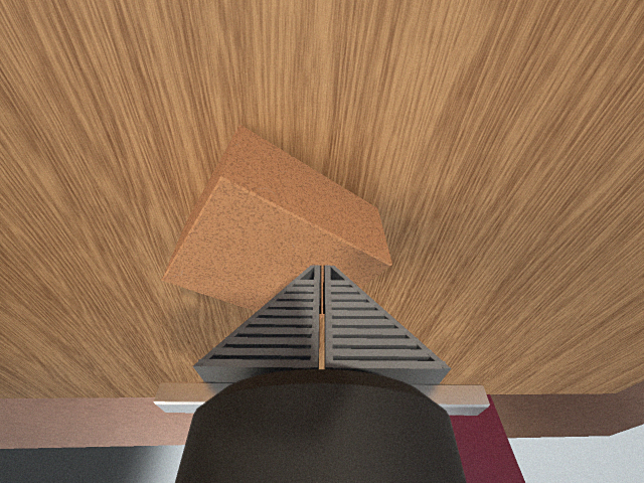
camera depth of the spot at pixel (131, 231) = 0.18 m
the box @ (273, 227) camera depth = 0.13 m
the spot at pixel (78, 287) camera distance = 0.22 m
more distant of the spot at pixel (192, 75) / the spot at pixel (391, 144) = the spot at pixel (391, 144)
